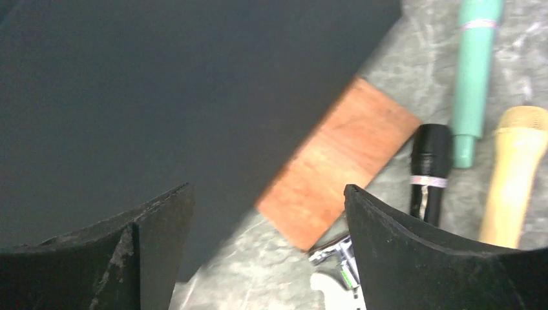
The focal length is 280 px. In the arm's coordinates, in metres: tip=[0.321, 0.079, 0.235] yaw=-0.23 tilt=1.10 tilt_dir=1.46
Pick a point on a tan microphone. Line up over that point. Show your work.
Tan microphone: pixel (514, 175)
Going straight down, the gripper lands at: (312, 204)
Gap right in the image ~ 0.217 m
Gap up in the image ~ 0.027 m
Image right, in the arm's axes = (cos(yaw), sin(yaw)) = (cos(-0.23), sin(-0.23)) = (0.974, -0.228)
Image up, in the arm's axes = (-sin(yaw), cos(yaw)) = (0.228, 0.974)
Move = gap right * image right + gap up * image up = 0.217 * (0.974, -0.228) + 0.027 * (0.228, 0.974) = (0.218, -0.023) m
Target = tip + move = (0.321, 0.079) + (0.218, -0.023) = (0.539, 0.056) m
Distance to move = sqrt(0.218**2 + (-0.023)**2) = 0.219 m
Lined up before the move (within 0.02 m)? 0.219 >= 0.02, so no
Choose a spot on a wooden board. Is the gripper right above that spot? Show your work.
Wooden board: pixel (297, 200)
Going straight down, the gripper lands at: (312, 204)
Gap right in the image ~ -0.020 m
Gap up in the image ~ 0.005 m
Image right, in the arm's axes = (cos(yaw), sin(yaw)) = (cos(-0.23), sin(-0.23)) = (0.974, -0.228)
Image up, in the arm's axes = (-sin(yaw), cos(yaw)) = (0.228, 0.974)
Move = gap right * image right + gap up * image up = -0.020 * (0.974, -0.228) + 0.005 * (0.228, 0.974) = (-0.018, 0.009) m
Target = tip + move = (0.321, 0.079) + (-0.018, 0.009) = (0.303, 0.088) m
Distance to move = sqrt((-0.018)**2 + 0.009**2) = 0.02012 m
Lined up (within 0.02 m)? 0.02012 >= 0.02, so no
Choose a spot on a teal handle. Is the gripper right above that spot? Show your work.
Teal handle: pixel (475, 77)
Going straight down, the gripper lands at: (312, 204)
Gap right in the image ~ 0.195 m
Gap up in the image ~ 0.143 m
Image right, in the arm's axes = (cos(yaw), sin(yaw)) = (cos(-0.23), sin(-0.23)) = (0.974, -0.228)
Image up, in the arm's axes = (-sin(yaw), cos(yaw)) = (0.228, 0.974)
Move = gap right * image right + gap up * image up = 0.195 * (0.974, -0.228) + 0.143 * (0.228, 0.974) = (0.223, 0.095) m
Target = tip + move = (0.321, 0.079) + (0.223, 0.095) = (0.544, 0.174) m
Distance to move = sqrt(0.223**2 + 0.095**2) = 0.242 m
Lined up (within 0.02 m)? 0.242 >= 0.02, so no
